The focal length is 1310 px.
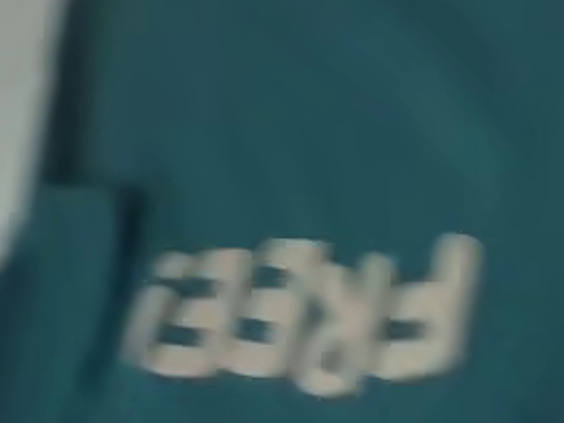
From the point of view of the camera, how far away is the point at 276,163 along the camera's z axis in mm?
516

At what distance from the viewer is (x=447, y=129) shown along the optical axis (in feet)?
1.467

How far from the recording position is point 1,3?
817 mm

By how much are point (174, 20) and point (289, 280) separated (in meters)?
0.199

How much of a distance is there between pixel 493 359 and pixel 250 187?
0.164 m

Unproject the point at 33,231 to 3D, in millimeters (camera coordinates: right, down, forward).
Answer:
(-116, 9, 617)

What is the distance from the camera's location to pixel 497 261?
40.4cm

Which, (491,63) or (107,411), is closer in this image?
(491,63)

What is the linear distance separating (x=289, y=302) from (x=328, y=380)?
0.043m

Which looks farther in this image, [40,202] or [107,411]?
[40,202]

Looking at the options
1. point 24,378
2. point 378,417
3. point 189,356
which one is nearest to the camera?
point 378,417

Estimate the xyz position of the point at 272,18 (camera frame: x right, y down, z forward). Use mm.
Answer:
(-4, -83, 565)

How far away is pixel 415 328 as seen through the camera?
1.376 feet

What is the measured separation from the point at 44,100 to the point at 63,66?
1.03 inches

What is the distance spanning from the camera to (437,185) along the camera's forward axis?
44.0cm

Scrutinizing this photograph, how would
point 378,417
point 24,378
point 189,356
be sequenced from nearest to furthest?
point 378,417 → point 189,356 → point 24,378

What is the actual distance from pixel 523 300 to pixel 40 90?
399 mm

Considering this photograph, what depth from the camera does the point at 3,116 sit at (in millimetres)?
738

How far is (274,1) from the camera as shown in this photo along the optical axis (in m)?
0.570

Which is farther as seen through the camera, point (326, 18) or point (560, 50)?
point (326, 18)

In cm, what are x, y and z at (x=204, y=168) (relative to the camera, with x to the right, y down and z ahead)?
(-3.3, -1.8, 55.5)

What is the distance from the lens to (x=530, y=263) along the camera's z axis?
15.47 inches
